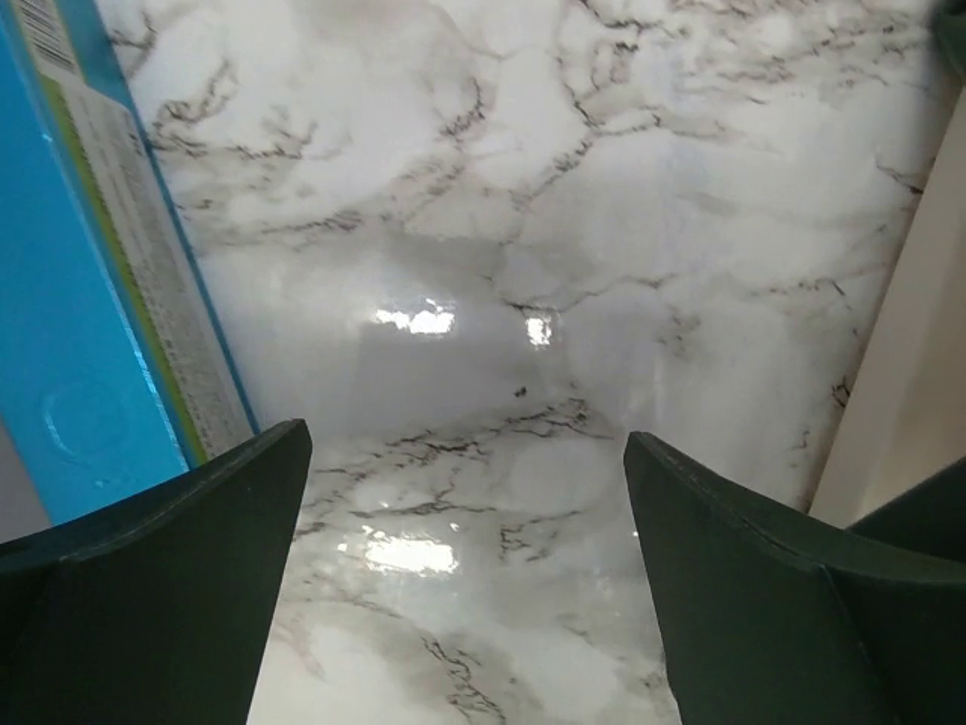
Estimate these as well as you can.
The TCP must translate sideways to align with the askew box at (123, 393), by 3.3 inches to the left.
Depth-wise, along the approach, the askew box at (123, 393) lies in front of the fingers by 0.3 inches.
